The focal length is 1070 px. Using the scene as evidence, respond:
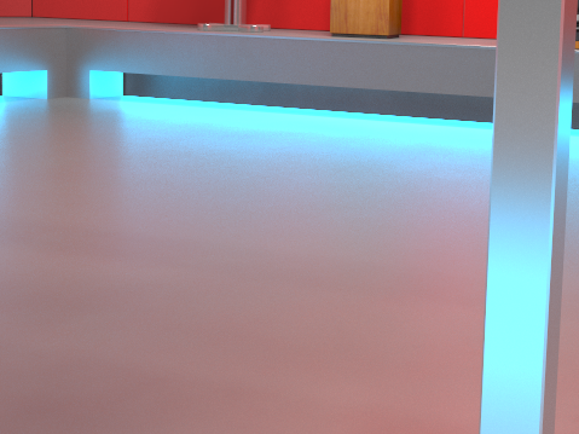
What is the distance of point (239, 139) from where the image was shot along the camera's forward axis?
284 cm

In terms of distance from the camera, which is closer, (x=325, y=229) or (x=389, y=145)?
(x=325, y=229)

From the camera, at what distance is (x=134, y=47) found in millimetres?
3704

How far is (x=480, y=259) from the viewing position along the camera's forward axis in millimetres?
1565

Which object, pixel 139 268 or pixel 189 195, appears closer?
pixel 139 268

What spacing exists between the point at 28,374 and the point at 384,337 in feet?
1.22

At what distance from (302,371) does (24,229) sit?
0.77 meters

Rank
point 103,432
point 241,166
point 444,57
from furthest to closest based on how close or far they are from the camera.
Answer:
point 444,57
point 241,166
point 103,432

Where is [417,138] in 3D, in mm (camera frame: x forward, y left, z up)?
(2948, -354, 217)

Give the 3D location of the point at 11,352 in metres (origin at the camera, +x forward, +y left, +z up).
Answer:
(1.15, 0.28, -0.14)

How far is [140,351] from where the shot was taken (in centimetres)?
115

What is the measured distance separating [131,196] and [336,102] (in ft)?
5.58

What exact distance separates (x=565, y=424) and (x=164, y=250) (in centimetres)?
78

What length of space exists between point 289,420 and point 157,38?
2833 millimetres

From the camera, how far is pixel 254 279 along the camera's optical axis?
4.72ft

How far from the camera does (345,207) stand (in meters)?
1.94

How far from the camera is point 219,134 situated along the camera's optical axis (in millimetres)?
2927

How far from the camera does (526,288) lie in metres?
0.40

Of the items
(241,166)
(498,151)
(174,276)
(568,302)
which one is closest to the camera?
(498,151)

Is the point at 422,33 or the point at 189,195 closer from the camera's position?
the point at 189,195

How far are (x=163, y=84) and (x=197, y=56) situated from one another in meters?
0.35

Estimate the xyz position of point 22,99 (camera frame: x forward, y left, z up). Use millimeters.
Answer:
(3734, 897, 401)

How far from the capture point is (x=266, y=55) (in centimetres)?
348
